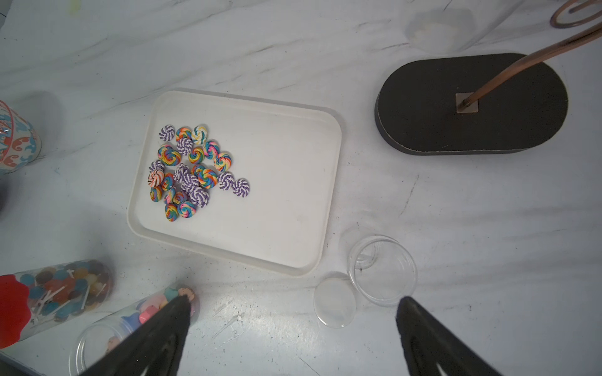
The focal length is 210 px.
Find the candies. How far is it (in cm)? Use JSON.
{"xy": [192, 169], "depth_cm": 32.6}
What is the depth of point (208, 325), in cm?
30.7
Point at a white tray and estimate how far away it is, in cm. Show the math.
Position in the image: (277, 182)
Edges: (140, 159), (331, 198)
Size in pixels = √((331 - 140)² + (198 - 159)²) = 195 px
Actual size ≈ 31.5 cm
Depth = focal length × actual size / size in pixels = 210 × 31.5 / 195 = 33.9 cm
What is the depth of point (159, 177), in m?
0.32
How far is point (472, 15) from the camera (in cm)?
29.9
